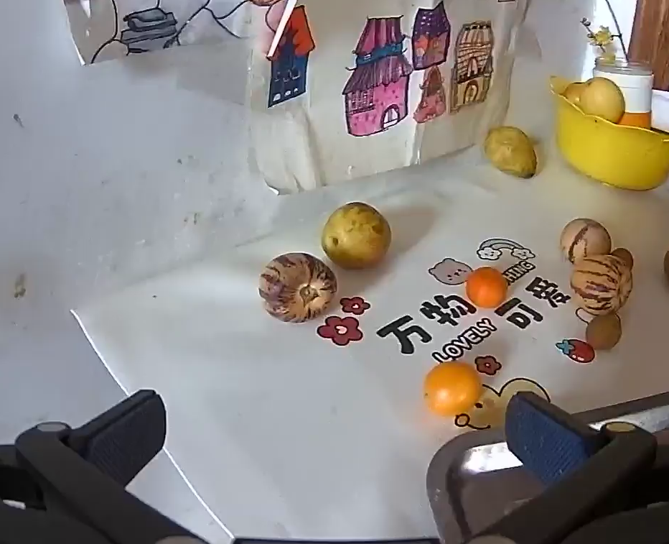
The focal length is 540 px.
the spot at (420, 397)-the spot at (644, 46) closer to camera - The spot at (420, 397)
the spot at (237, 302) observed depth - 40 centimetres
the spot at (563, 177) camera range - 64 centimetres
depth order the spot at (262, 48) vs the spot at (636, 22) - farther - The spot at (636, 22)
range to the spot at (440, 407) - 31 centimetres
